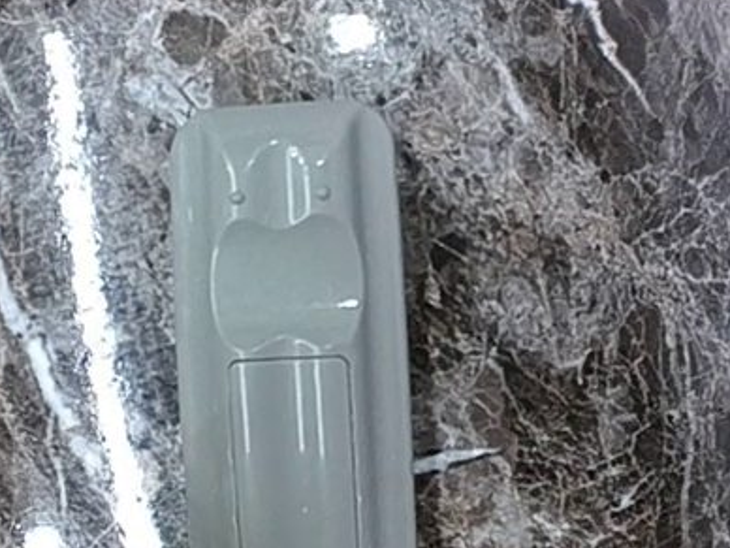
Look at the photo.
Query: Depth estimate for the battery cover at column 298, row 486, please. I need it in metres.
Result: 0.123 m.
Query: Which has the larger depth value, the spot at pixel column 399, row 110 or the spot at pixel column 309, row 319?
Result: It would be the spot at pixel column 399, row 110.
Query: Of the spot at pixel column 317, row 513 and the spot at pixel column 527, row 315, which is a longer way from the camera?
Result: The spot at pixel column 527, row 315 lies farther out.
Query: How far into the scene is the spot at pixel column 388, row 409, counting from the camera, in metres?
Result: Approximately 0.129 m.
